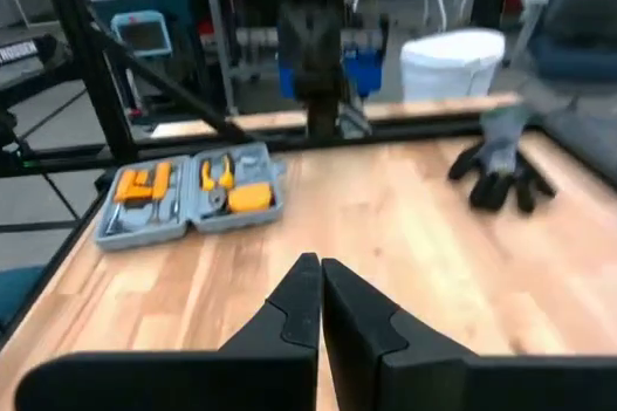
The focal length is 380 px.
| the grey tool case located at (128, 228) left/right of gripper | Left. |
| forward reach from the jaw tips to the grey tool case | 36 cm. |
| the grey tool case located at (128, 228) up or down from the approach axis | Down. |
